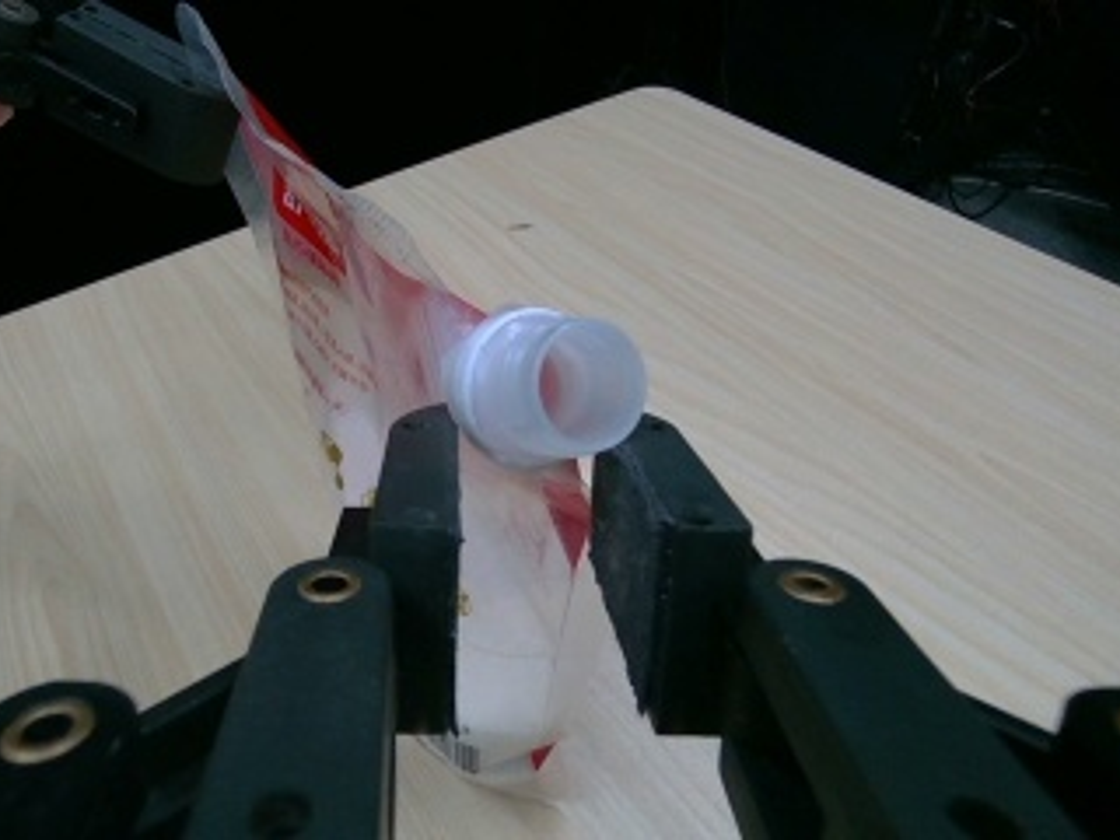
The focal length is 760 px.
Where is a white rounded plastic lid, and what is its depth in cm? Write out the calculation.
Position in the image: (540, 372)
Edge pixels: (546, 309), (546, 460)
Size in pixels = 460 - 309 = 151 px
Actual size ≈ 1.7 cm
Depth = focal length · actual size / size in pixels = 760 · 1.7 / 151 = 8.6 cm
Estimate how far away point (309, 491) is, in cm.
33.4
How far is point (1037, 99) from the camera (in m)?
1.550
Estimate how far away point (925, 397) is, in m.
0.353
